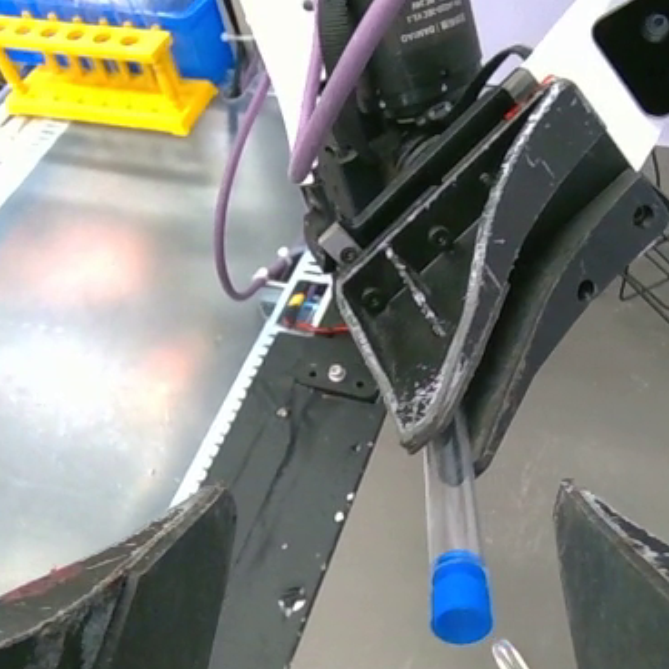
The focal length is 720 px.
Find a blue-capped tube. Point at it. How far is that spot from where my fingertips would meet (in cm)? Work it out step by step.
Where the fingertips would meet: pixel (394, 506), depth: about 14.9 cm
Blue-capped tube: pixel (459, 580), depth: about 14.4 cm
Ahead = object depth - fingertip depth = 14.4 - 14.9 = -0.5 cm
Right of the fingertips: about 1.3 cm
Down from the fingertips: about 1.5 cm
Total distance = sqrt(ahead^2 + right^2 + down^2) = sqrt((-0.5)^2 + 1.3^2 + 1.5^2) = 2.0 cm
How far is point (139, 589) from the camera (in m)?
0.095
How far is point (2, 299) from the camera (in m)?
0.657
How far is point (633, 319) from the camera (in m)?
0.578
